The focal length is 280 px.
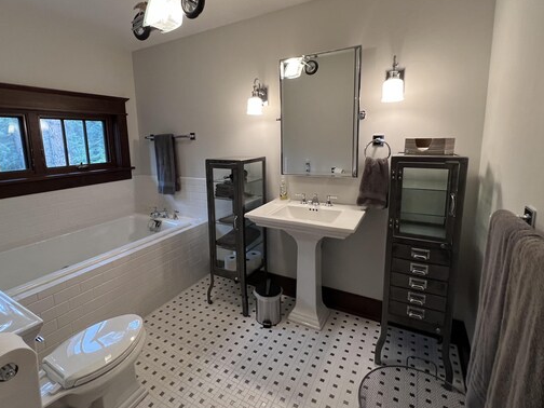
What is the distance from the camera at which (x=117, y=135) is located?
116 inches

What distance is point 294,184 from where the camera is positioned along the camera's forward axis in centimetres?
242

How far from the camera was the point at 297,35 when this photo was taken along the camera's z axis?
212 cm

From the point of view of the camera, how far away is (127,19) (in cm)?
219

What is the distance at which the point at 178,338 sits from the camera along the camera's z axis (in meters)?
2.10

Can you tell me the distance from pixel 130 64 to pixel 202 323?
9.33 feet

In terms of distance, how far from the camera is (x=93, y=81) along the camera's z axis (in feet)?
8.55

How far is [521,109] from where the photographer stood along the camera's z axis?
1154mm

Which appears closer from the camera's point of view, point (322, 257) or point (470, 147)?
point (470, 147)

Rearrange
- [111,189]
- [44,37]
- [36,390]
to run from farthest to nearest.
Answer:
1. [111,189]
2. [44,37]
3. [36,390]

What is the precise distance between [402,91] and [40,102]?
292 cm

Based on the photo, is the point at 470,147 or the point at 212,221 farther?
the point at 212,221

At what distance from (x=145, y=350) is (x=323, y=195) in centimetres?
176

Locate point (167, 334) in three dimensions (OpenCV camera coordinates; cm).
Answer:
(-81, 99, 214)

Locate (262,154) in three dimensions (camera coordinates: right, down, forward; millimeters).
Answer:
(-97, -456, 2479)

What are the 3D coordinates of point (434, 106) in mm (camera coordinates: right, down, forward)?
(1052, -650, 1857)

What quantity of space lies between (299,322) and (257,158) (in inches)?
54.3

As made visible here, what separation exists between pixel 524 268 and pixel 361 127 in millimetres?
1547

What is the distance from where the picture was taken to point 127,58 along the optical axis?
2.88 m

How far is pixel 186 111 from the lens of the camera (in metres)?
2.76

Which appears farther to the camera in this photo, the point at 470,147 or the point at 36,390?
the point at 470,147

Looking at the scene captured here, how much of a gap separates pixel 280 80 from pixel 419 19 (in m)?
1.00

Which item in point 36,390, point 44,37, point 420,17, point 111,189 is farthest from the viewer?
point 111,189
